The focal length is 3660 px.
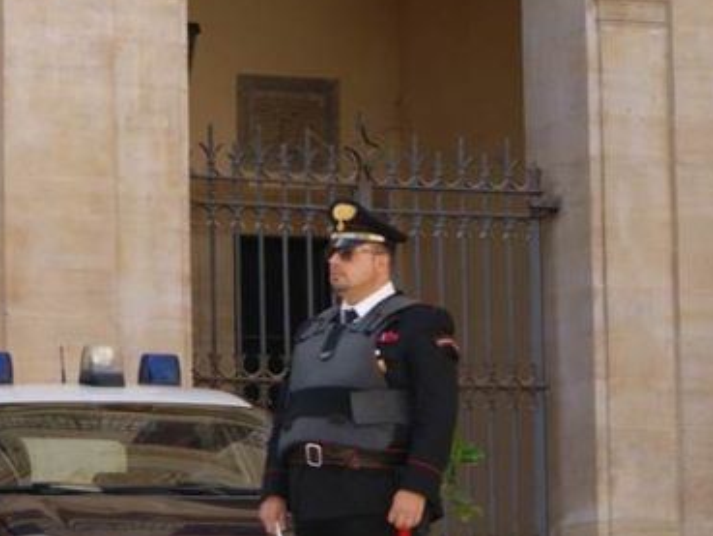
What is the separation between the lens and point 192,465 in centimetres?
1379

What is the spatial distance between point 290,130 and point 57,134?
6.25 metres

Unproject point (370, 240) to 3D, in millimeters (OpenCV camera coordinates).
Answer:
(43, -86, 11707)

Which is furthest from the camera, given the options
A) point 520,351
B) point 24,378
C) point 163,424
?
point 520,351

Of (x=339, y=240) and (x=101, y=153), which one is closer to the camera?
(x=339, y=240)

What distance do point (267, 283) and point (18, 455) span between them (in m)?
9.61

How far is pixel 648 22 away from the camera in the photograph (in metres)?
19.4

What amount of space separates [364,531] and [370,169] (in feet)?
25.2

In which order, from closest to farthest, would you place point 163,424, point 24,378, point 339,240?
1. point 339,240
2. point 163,424
3. point 24,378

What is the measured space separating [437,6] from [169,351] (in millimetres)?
6876

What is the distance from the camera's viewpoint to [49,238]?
58.3 ft

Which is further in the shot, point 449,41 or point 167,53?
point 449,41

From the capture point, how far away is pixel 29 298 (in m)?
17.7

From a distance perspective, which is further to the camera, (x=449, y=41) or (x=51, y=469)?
(x=449, y=41)

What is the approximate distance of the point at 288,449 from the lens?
11639mm

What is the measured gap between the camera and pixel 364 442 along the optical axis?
11471mm

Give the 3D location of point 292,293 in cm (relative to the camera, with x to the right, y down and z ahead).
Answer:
(-39, 16, 2261)

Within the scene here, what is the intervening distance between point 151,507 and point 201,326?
364 inches

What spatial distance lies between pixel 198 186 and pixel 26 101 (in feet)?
14.3

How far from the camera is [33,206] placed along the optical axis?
58.2 feet

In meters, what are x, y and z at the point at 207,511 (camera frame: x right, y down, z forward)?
(-0.54, 0.88, 13.26)

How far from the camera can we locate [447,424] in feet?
37.5

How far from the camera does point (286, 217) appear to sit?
18917mm
